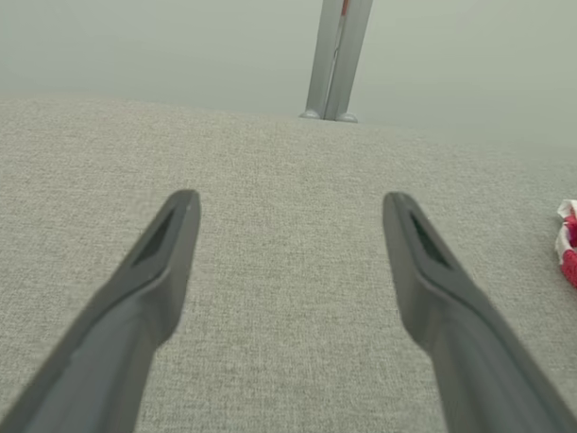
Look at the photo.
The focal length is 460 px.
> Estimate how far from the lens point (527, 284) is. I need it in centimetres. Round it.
28 cm
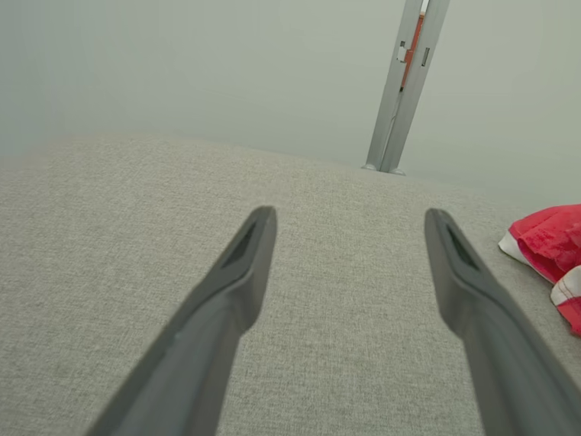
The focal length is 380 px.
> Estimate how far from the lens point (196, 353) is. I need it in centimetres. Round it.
7 cm
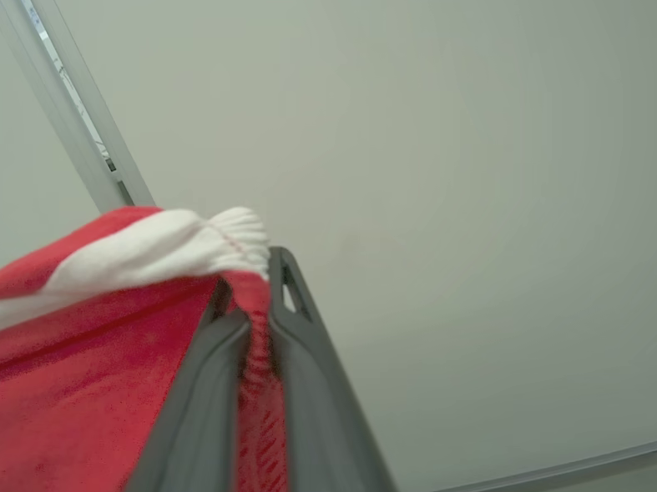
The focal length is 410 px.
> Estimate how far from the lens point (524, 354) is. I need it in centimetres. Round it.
63 cm
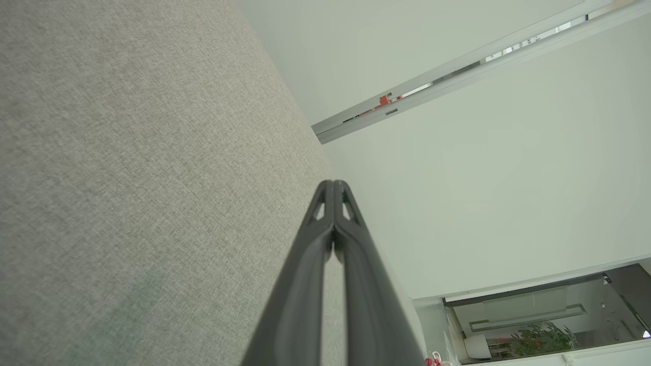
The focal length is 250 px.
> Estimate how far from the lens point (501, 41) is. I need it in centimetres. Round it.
59 cm
